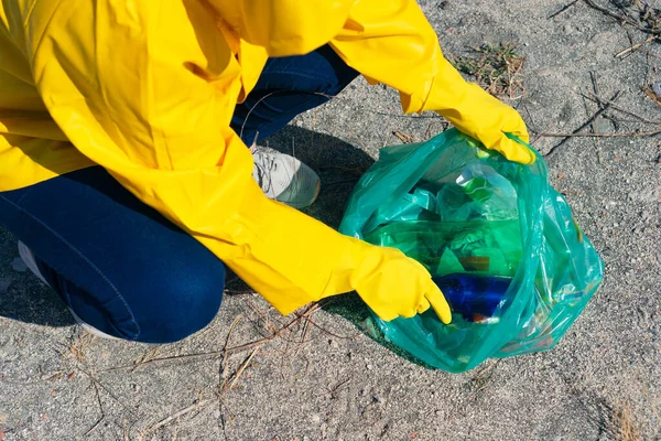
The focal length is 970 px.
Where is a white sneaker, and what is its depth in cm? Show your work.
Pixel: (36, 272)
Edge pixels: (19, 240), (108, 339)
Size in the image = √((108 − 19)² + (339 − 240)²) = 133 px
True size ≈ 22.0 cm
Distance from the camera = focal length × true size / size in the image = 970 × 22.0 / 133 = 160.5 cm
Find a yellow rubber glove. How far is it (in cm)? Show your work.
Pixel: (393, 282)
Edge pixels: (349, 257), (451, 318)
Size in the image = √((451 − 349)² + (318 − 257)²) = 119 px
True size ≈ 18.6 cm
Distance from the camera = focal length × true size / size in the image = 970 × 18.6 / 119 = 151.6 cm
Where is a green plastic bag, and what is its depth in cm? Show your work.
Pixel: (476, 239)
Edge pixels: (381, 153), (566, 330)
Size in the image = √((566 − 381)² + (330 − 153)²) = 256 px
True size ≈ 44.9 cm
Distance from the camera = focal length × true size / size in the image = 970 × 44.9 / 256 = 170.1 cm
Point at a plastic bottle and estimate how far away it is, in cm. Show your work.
Pixel: (474, 294)
Edge pixels: (432, 279), (504, 301)
Size in the image = √((504 − 432)² + (301 − 279)²) = 75 px
True size ≈ 12.9 cm
Distance from the camera = focal length × true size / size in the image = 970 × 12.9 / 75 = 166.8 cm
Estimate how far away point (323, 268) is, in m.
1.461
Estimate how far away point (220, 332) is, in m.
1.752
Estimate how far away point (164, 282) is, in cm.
148.5
